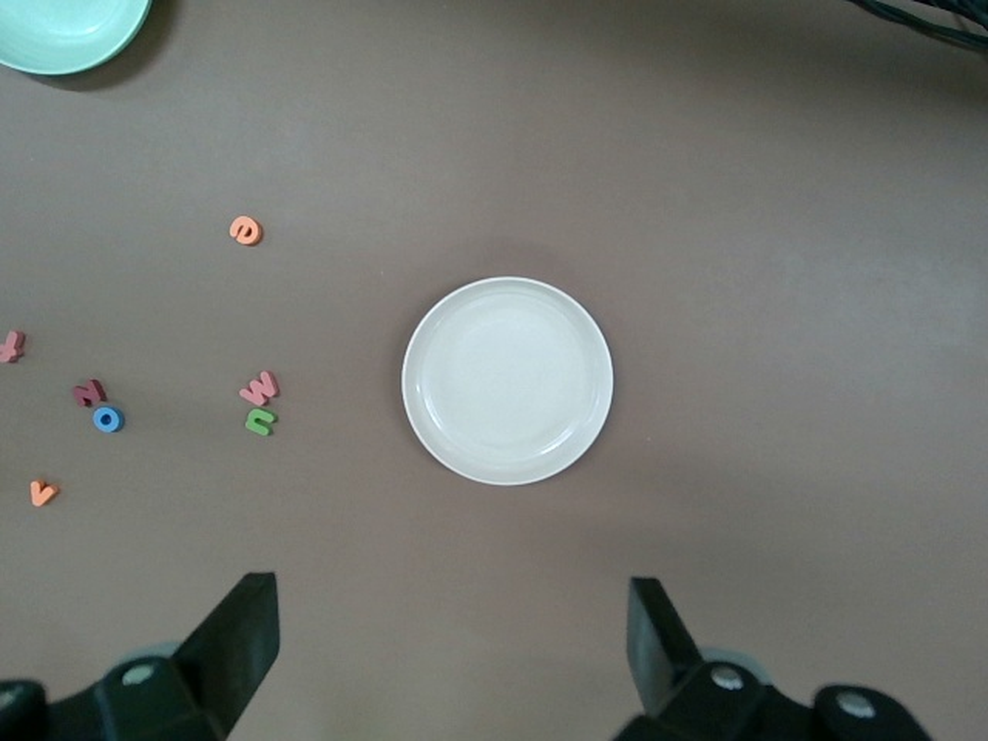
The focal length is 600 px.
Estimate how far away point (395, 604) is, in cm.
61.9
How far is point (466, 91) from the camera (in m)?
0.549
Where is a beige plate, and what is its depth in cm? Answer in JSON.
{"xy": [508, 380], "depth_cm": 58.2}
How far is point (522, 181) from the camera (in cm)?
56.1
